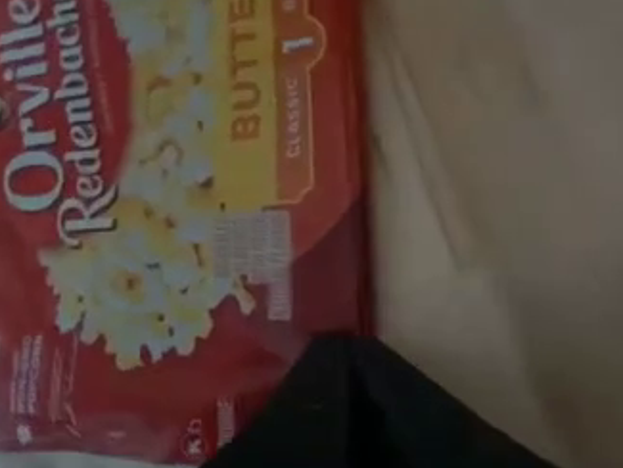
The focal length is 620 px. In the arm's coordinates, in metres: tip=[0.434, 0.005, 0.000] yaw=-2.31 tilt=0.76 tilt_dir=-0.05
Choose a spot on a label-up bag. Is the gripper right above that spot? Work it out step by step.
Label-up bag: at (323, 298)
Where the gripper would land: (368, 367)
Error right in the picture ≈ -0.006 m
Error up in the picture ≈ 0.012 m
Picture right, in the arm's axes = (cos(yaw), sin(yaw)) = (cos(-2.31), sin(-2.31)) = (-0.674, -0.739)
Picture up, in the arm's axes = (-sin(yaw), cos(yaw)) = (0.739, -0.674)
Move = error right × picture right + error up × picture up = -0.006 × (-0.674, -0.739) + 0.012 × (0.739, -0.674) = (0.013, -0.004) m
Goal = tip + move = (0.434, 0.005) + (0.013, -0.004) = (0.447, 0.001) m
Length of the move = √(0.013² + (-0.004)²) = 0.014 m
Lined up (within 0.02 m)? 0.014 < 0.02, so yes
